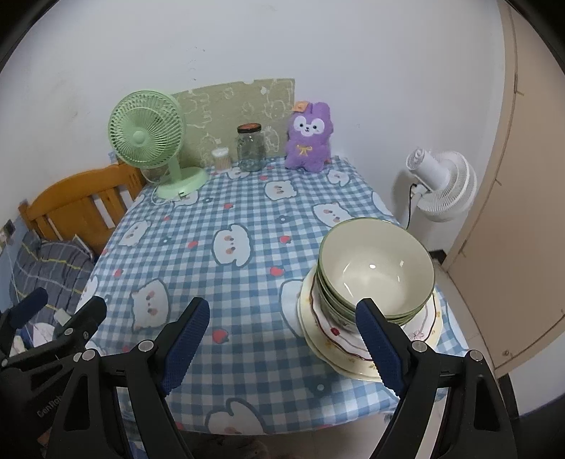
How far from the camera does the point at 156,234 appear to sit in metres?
0.451

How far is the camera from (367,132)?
0.697 meters

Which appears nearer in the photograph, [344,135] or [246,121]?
[246,121]

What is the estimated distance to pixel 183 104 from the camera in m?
0.561

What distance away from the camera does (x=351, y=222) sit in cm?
24.2

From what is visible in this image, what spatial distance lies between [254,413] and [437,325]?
261 millimetres

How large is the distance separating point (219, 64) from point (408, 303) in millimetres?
722

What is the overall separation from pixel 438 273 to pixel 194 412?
152.3 centimetres

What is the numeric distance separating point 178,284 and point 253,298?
13.8 cm

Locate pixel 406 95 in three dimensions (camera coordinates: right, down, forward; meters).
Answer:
(0.449, -0.498, 0.598)

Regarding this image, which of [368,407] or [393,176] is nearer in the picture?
[368,407]

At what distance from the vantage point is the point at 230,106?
1.954ft

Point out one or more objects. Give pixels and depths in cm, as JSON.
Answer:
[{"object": "top bowl", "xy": [376, 272], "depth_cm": 24.3}]

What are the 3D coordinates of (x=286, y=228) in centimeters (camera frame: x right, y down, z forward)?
(0.8, -0.2, 44.6)

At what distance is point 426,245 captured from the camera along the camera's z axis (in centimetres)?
117.4

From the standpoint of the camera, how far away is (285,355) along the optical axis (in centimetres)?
25.0

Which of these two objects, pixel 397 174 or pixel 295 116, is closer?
pixel 295 116

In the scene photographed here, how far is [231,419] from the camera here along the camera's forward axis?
182mm
